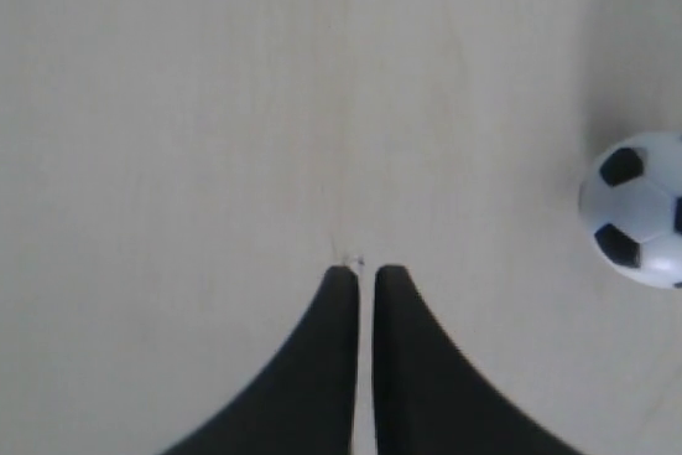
For alignment with the ball at x=665, y=201, what lateral step should the arm take? Reply in plain English.
For the ball at x=665, y=201: 6.0 centimetres to the right.
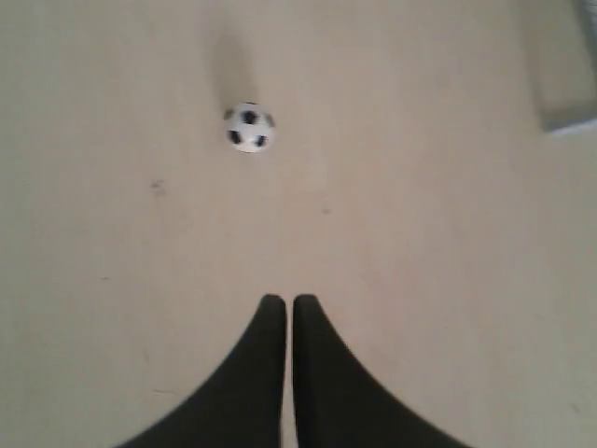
For alignment with the ball at x=249, y=123, what lateral step should the arm take? Reply in plain English.
For the ball at x=249, y=123: 2.9 centimetres to the left.
